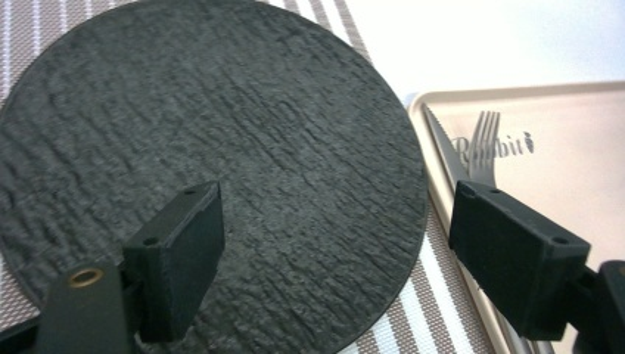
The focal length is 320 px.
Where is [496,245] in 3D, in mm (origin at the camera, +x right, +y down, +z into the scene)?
(46, 17, 79)

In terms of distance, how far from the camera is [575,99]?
31.5 cm

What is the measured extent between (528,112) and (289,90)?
224mm

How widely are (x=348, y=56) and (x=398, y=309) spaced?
15.9 cm

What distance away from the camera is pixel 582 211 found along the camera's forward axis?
0.833ft

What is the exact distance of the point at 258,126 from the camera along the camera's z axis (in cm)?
18.4

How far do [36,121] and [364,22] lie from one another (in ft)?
0.764

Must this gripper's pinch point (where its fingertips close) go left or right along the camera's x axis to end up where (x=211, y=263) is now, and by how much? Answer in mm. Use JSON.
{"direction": "left", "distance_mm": 38}

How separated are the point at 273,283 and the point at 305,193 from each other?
0.166ft

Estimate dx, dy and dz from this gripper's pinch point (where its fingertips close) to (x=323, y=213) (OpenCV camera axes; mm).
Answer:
(-4, 13, 62)

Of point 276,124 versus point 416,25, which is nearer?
point 276,124

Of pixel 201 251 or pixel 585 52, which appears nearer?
pixel 201 251

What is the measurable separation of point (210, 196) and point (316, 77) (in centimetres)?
13.9

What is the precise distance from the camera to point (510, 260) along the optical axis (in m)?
0.074

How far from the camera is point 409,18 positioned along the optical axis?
288 mm

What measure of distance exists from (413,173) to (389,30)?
0.148 m

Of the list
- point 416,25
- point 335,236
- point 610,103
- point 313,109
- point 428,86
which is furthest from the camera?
point 610,103

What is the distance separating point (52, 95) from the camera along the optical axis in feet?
0.493

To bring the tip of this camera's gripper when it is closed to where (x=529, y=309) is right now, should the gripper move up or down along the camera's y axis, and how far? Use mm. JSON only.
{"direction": "down", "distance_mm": 22}

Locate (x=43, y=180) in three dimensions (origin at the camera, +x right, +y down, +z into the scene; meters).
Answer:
(-0.114, 0.002, 0.135)

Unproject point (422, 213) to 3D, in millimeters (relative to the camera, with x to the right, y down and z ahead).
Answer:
(63, 21, 180)

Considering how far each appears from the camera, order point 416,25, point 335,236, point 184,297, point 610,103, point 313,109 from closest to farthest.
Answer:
point 184,297 → point 335,236 → point 313,109 → point 416,25 → point 610,103

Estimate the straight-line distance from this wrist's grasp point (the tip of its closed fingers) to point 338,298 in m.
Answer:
0.065

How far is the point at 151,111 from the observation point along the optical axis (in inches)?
6.54

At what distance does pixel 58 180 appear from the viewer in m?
0.137

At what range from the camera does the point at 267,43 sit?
20.1cm
